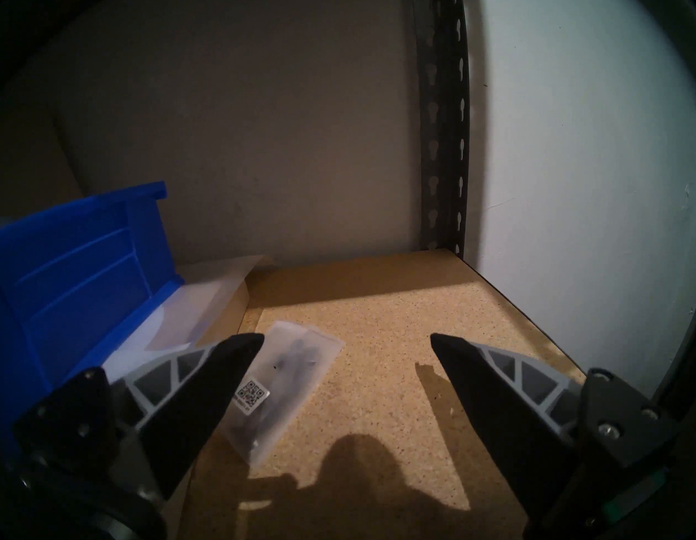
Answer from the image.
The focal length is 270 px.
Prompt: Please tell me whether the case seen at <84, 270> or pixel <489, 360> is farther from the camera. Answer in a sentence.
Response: Comparing the case seen at <84, 270> with pixel <489, 360>, the object at greater depth is the case seen at <84, 270>.

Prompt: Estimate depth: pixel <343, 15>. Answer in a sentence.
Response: Along the camera's viewing axis, pixel <343, 15> is 22.4cm out.

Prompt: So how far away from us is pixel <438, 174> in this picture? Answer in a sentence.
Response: Along the camera's viewing axis, pixel <438, 174> is 28.9cm out.

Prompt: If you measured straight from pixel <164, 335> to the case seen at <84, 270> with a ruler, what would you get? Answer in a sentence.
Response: Pixel <164, 335> and the case seen at <84, 270> sit about 5.2cm from each other.

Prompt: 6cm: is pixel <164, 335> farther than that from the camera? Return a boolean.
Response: True

